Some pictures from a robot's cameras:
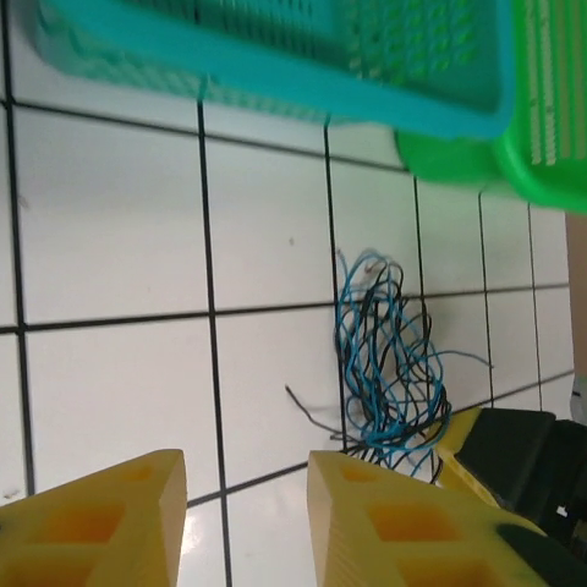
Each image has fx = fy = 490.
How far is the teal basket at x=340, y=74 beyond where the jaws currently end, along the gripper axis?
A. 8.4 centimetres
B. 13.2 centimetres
B
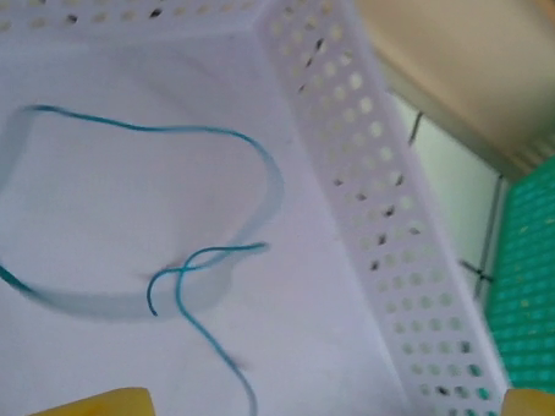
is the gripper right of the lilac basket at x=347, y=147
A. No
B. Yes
A
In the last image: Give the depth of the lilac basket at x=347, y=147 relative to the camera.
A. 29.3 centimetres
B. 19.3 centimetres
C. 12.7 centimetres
A
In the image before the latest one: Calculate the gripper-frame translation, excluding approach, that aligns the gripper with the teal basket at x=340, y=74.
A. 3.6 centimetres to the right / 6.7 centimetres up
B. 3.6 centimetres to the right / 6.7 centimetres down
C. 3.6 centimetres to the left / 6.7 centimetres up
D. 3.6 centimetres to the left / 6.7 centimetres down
A
